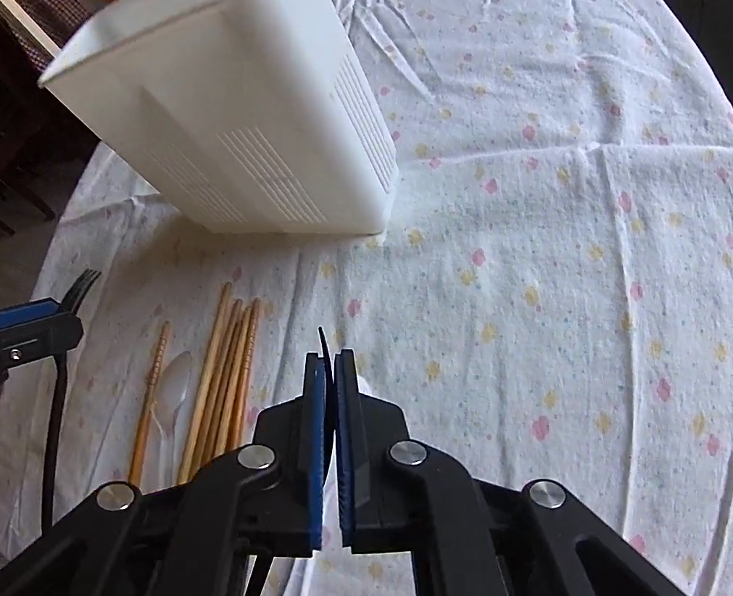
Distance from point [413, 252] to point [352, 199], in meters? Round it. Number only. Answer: 0.05
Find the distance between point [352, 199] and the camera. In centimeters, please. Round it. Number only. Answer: 22
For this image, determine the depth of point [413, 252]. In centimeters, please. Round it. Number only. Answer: 24
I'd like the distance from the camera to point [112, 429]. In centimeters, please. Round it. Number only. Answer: 26
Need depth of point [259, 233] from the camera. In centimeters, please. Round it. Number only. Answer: 27
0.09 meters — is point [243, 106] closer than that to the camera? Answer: nope
